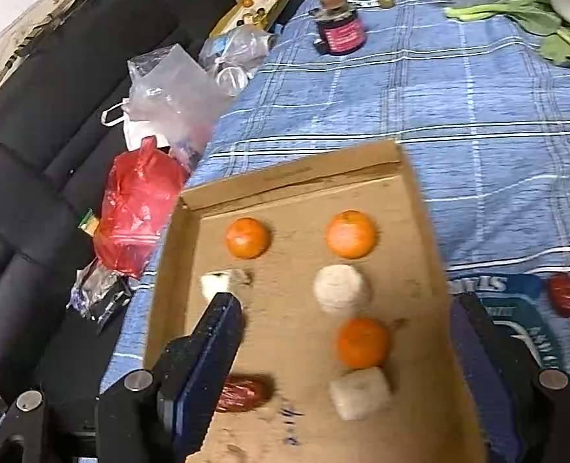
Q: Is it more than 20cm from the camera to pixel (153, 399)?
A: no
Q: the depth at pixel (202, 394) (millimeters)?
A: ~85mm
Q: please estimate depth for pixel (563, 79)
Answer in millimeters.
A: ~311mm
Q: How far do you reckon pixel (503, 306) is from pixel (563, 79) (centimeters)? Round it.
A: ~25cm
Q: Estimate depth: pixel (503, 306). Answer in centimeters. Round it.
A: ~24cm
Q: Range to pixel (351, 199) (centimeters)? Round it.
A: ~34cm
